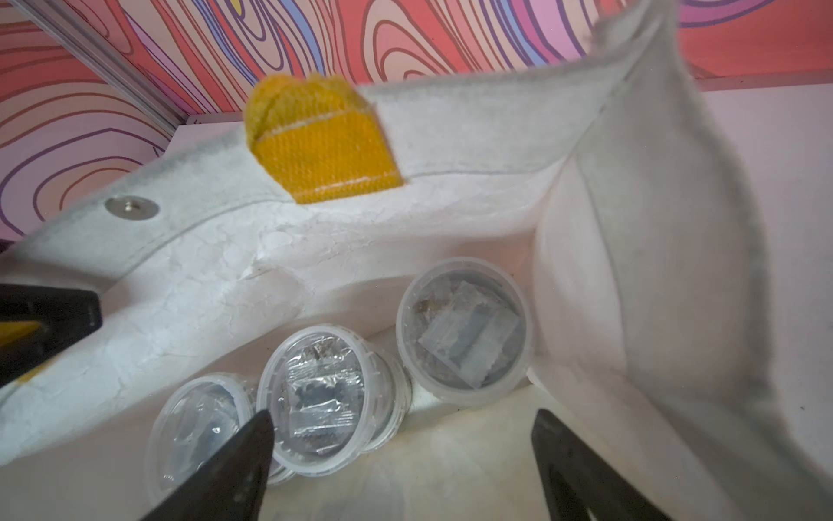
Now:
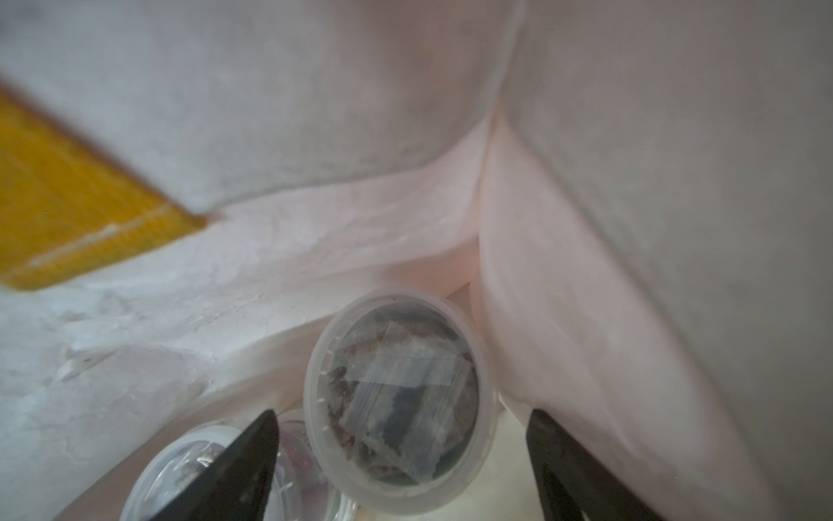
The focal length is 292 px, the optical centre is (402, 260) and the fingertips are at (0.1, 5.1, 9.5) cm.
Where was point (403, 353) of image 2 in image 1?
[469, 303]
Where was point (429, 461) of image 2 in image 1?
[479, 376]
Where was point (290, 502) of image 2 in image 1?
[378, 383]
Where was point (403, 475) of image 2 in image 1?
[460, 381]
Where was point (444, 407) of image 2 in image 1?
[495, 344]
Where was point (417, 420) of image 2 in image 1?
[474, 349]
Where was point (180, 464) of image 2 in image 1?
[319, 341]
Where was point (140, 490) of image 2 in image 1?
[280, 354]
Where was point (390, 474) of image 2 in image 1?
[450, 380]
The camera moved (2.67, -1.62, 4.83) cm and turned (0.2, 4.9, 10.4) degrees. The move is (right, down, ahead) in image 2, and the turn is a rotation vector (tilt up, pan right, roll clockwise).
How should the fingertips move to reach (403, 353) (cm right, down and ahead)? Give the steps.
Same point in image 1: (469, 303)
Lens distortion: small
Corrected for the turn = (469, 303) rotated by (-0.2, -4.9, -10.4) degrees = (450, 293)
Disparity in y = 293 - 353 = -60 px
Pixels from centre = 293 - 260 = 33 px
Depth = (focal length · move down - pixels from centre · move ahead) / disparity = (292 · (-1.62) - 33 · 4.83) / (-60) = (-473.04 - 159.39) / (-60) = -632.43 / (-60) = 10.5 cm
Right of the camera ≈ 0.0 cm
Down from the camera ≈ 3.1 cm
Offset = (right, down, depth) - fingertips = (0.0, 3.1, 10.5) - (0.1, 5.1, 9.5) = (-0.1, -2.0, 1.0) cm
Between the fingers? no
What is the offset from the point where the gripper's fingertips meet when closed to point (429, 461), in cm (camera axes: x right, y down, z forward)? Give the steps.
Same point in image 1: (479, 376)
Lens distortion: small
Corrected for the turn = (479, 376) rotated by (-0.2, -4.9, -10.4) degrees = (472, 361)
Disparity in y = 361 - 461 = -100 px
Pixels from centre = 361 - 260 = 101 px
Depth = (focal length · move down - pixels from centre · move ahead) / disparity = (292 · (-1.62) - 101 · 4.83) / (-100) = (-473.04 - 487.83) / (-100) = -960.87 / (-100) = 9.6 cm
Right of the camera ≈ 0.9 cm
Down from the camera ≈ 6.2 cm
Offset = (right, down, depth) - fingertips = (0.9, 6.2, 9.6) - (0.1, 5.1, 9.5) = (0.8, 1.1, 0.1) cm
Between the fingers? maybe
